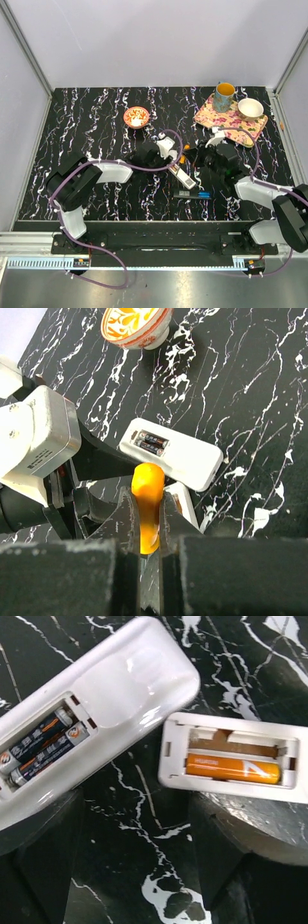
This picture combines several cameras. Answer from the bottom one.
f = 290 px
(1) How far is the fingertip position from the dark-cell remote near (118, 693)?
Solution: 53 millimetres
